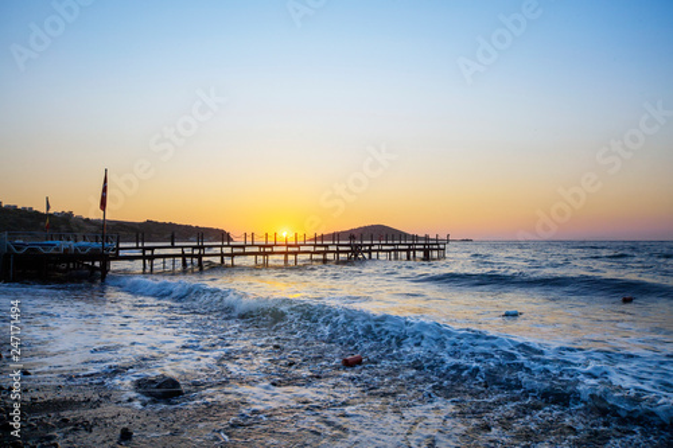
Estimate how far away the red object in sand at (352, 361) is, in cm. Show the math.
Opposite edges: (341, 363), (362, 358)
Physical size ≈ 38.8 cm
Size in pixels = √((362 - 341)² + (363 - 358)²) = 22 px
Focal length ≈ 430 px
Depth = focal length · physical size / size in pixels = 430 · 38.8 / 22 = 758.4 cm
